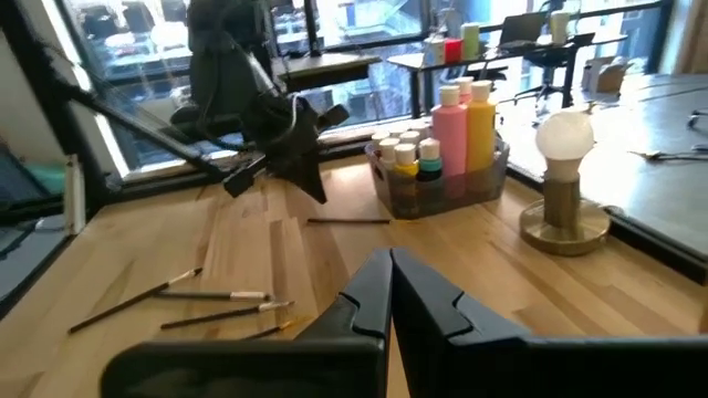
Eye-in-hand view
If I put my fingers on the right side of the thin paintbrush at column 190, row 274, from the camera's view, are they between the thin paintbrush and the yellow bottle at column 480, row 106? yes
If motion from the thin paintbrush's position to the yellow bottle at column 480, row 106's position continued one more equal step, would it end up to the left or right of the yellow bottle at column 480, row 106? right
